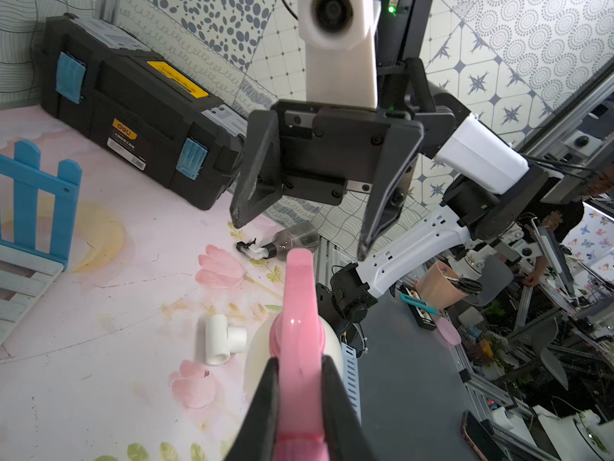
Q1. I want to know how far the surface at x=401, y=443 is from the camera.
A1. About 49.2 centimetres.

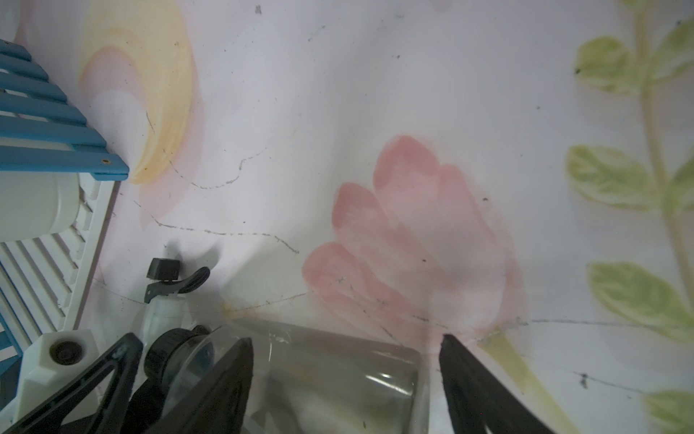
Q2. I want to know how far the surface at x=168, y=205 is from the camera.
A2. About 19.4 centimetres.

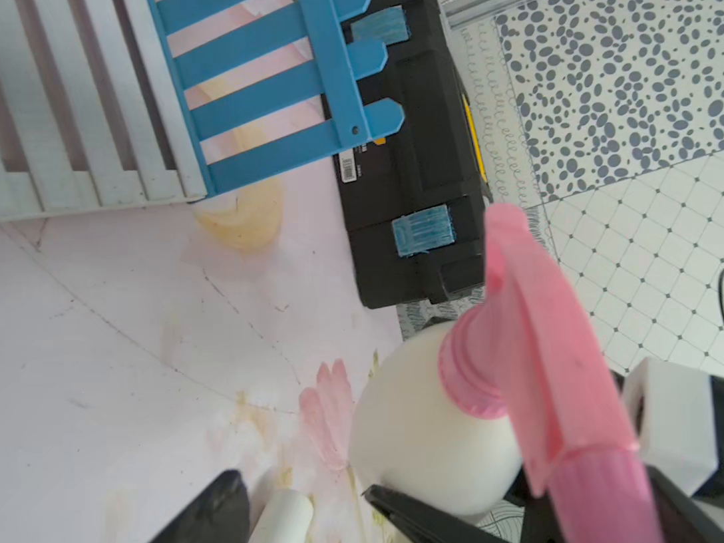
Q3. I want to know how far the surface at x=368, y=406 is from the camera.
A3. About 20.3 centimetres.

